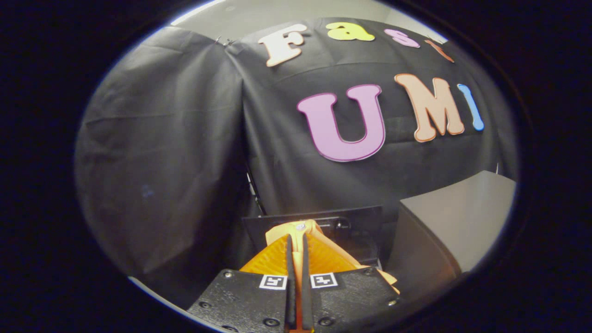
Estimate how far the thin dark rod seen at (x=254, y=192) lies from the black flat panel seen at (x=356, y=217) in the physical scene. No need to be exact. Reply in plain English.
Estimated: 390 mm.

Estimate how far the spot at pixel (x=398, y=132) lies from the orange garment seen at (x=323, y=256) in the physical scene. No need to be exact. Reply in plain English.
Estimated: 526 mm.

Estimate how far the spot at pixel (x=260, y=81) lies from the spot at pixel (x=405, y=95) in the physical scene. No need to be exact. Reply in plain English.
Estimated: 588 mm.

Estimate how far the spot at pixel (x=270, y=75) lies from the spot at pixel (x=249, y=114) in the physical scene. No need to be exact. Reply in plain English.
Estimated: 240 mm.

Estimate how far the spot at pixel (x=332, y=190) lies from the spot at pixel (x=227, y=273) in the physical scene. No need to be exact. Reply in plain English.
Estimated: 545 mm.

Which is the more faraway one, the orange garment seen at (x=323, y=256) or the thin dark rod seen at (x=254, y=192)? Reply in plain English.
My answer is the thin dark rod.

delta depth the spot at pixel (x=405, y=95) vs the black flat panel seen at (x=356, y=217)? No need to be exact. Reply in plain English.
74 mm, approximately.

